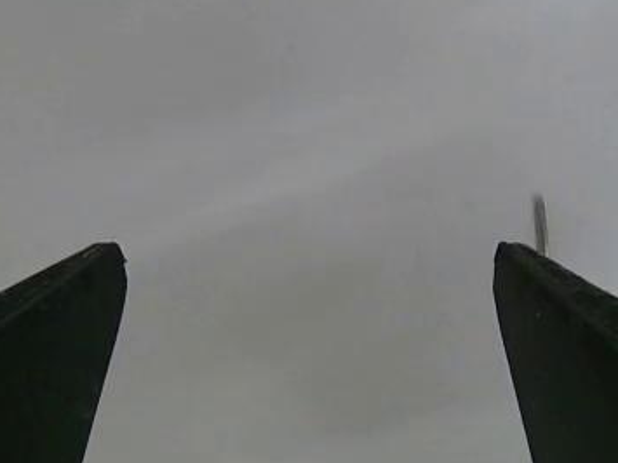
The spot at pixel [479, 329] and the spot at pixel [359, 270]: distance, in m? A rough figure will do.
0.06 meters
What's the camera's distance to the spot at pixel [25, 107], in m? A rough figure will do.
0.33 meters from the camera.
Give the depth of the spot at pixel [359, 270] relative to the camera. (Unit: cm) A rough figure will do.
Around 31 centimeters.
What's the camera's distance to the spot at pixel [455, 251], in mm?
The spot at pixel [455, 251] sits about 293 millimeters away.
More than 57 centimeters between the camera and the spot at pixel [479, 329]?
No.
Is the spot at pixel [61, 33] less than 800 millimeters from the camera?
Yes.
